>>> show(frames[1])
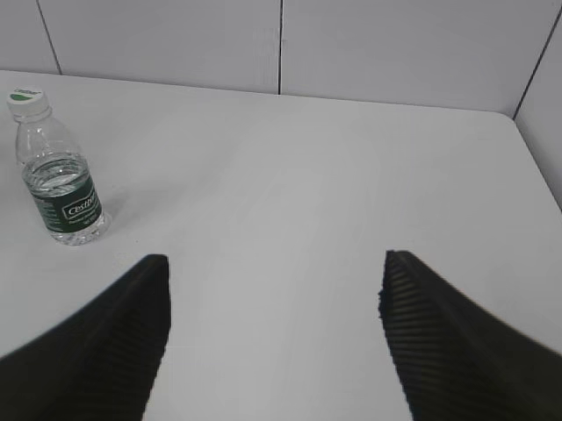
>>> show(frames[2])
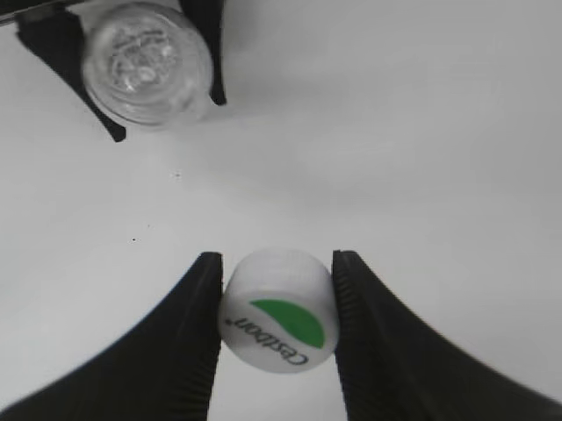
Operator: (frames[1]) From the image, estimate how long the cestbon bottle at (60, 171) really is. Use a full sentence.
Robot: Along its longest axis, the cestbon bottle at (60, 171) measures 0.174 meters.
